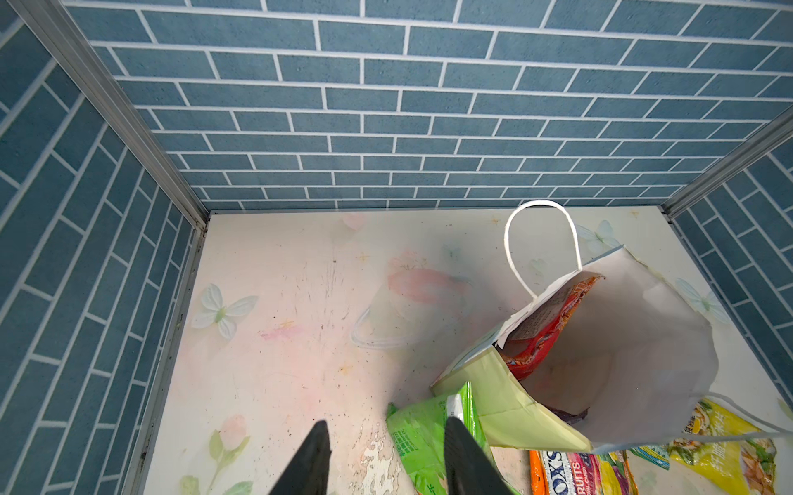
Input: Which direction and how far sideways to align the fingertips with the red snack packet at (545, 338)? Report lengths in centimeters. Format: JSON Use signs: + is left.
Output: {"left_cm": -18.9}
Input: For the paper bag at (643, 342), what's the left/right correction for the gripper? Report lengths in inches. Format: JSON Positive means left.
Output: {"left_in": -12.4}
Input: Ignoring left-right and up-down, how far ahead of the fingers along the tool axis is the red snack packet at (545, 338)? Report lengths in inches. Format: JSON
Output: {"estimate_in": 7.7}
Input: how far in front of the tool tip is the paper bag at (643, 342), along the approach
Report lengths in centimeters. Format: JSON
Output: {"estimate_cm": 20.2}
